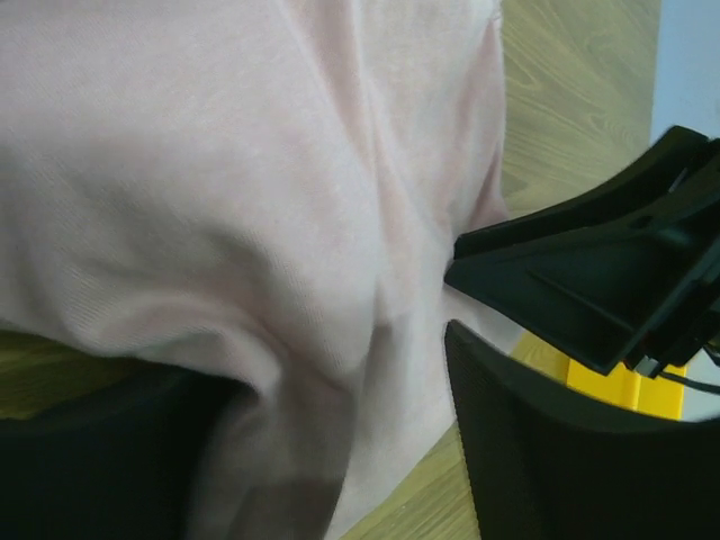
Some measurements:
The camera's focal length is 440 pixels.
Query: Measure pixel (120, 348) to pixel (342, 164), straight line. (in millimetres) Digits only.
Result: 83
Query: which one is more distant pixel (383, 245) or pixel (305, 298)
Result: pixel (383, 245)
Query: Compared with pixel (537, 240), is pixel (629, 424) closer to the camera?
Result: Yep.
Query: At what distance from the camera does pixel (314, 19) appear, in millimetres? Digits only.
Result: 147
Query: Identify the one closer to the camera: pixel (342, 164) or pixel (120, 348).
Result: pixel (120, 348)
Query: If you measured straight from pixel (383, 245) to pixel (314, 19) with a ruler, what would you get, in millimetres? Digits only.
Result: 82
